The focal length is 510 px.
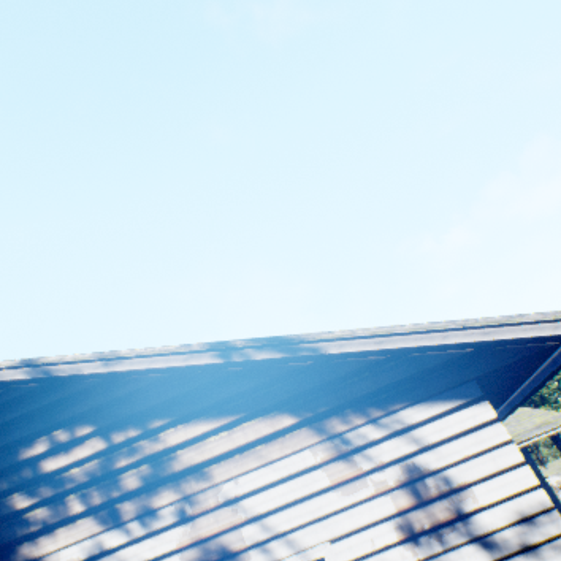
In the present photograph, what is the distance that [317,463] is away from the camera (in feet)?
17.0

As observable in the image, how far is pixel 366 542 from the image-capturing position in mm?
4759

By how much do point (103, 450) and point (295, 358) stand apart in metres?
2.46

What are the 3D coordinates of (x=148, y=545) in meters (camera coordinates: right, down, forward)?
(-1.38, 2.82, 4.90)

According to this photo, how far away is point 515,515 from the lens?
479 centimetres

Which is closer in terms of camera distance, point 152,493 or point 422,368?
point 152,493

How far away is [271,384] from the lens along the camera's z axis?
5695 millimetres

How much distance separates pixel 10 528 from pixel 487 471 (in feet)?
16.8

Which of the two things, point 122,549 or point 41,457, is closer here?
point 122,549

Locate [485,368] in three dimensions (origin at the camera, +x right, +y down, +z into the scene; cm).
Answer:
(217, 100, 556)

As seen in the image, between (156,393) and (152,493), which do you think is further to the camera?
(156,393)

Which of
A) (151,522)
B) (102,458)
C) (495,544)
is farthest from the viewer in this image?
(102,458)

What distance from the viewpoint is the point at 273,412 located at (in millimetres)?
5520

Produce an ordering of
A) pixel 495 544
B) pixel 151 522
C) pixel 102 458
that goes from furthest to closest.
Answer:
pixel 102 458 → pixel 151 522 → pixel 495 544

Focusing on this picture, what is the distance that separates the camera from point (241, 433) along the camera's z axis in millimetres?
5433

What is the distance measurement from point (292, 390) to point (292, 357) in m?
0.54

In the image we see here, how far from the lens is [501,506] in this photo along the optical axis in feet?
15.9

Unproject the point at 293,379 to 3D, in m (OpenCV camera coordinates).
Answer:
(0.14, 1.18, 5.70)

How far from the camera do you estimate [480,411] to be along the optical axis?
5331 millimetres

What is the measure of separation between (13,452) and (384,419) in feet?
14.2

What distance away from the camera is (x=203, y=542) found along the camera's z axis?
4.88 m

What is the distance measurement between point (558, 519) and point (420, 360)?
6.37ft

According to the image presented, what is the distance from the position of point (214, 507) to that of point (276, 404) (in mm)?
1293
